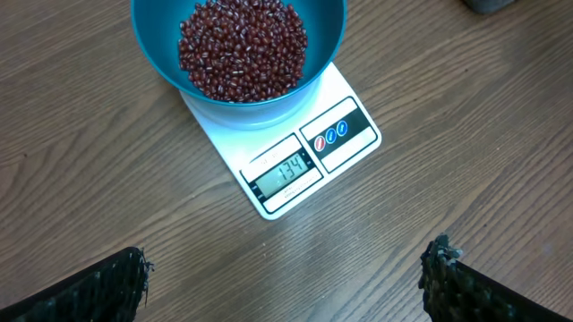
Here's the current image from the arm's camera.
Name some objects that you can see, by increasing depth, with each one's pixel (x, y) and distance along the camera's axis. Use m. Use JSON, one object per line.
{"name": "blue bowl", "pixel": [156, 22], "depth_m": 0.242}
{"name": "red bean", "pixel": [231, 50], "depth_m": 0.265}
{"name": "white digital kitchen scale", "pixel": [281, 155], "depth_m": 0.291}

